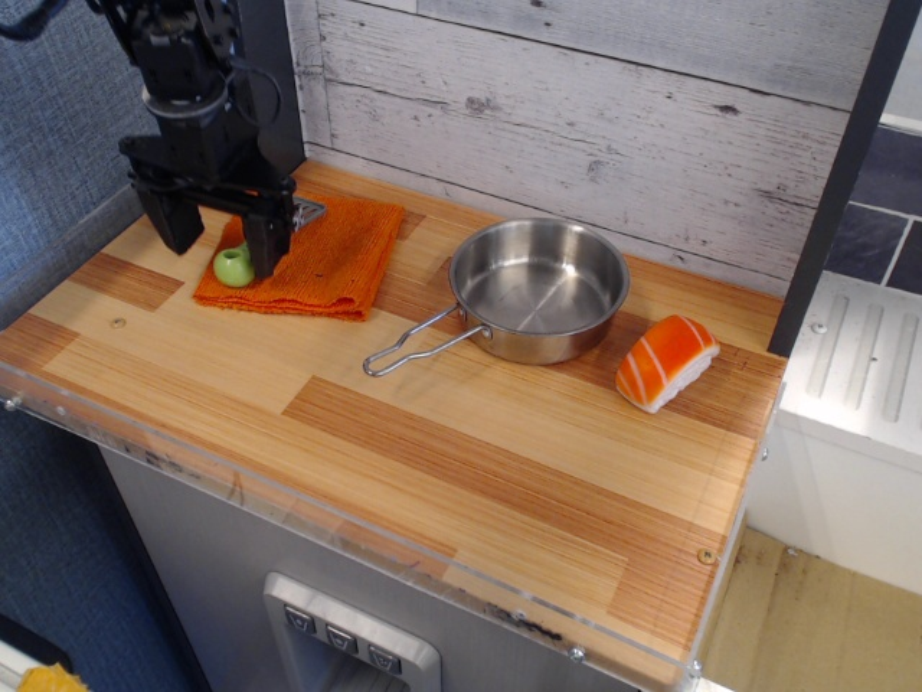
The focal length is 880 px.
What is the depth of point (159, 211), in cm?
47.9
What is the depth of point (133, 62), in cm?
40.9
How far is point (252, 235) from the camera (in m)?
0.47
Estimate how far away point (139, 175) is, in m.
0.47
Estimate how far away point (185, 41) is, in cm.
39.0
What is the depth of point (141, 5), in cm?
36.4
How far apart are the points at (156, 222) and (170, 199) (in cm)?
1.6
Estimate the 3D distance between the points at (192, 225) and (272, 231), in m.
0.07
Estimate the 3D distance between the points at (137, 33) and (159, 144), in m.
0.08
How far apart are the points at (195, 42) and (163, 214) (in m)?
0.12
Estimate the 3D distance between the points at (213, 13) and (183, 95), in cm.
4.0
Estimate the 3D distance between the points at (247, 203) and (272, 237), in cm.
2.2
